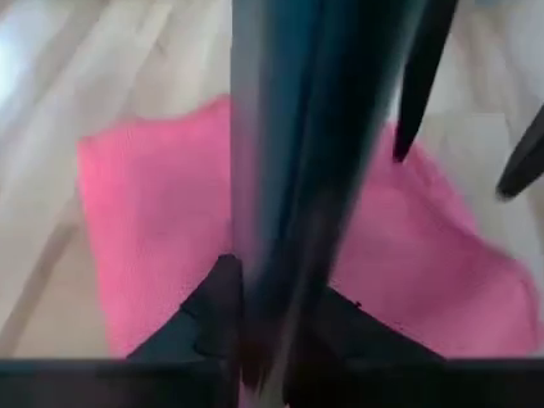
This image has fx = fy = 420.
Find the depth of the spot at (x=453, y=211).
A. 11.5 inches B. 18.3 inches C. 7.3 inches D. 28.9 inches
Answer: C.
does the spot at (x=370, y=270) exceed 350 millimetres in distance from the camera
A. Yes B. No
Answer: B.
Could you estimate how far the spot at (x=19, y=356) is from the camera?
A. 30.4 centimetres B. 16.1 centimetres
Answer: B.
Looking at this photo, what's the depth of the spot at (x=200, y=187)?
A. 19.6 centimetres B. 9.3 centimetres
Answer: A.
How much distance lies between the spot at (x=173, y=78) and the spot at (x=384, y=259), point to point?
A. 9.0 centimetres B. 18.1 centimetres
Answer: B.
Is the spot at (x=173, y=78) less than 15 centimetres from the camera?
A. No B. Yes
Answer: A.
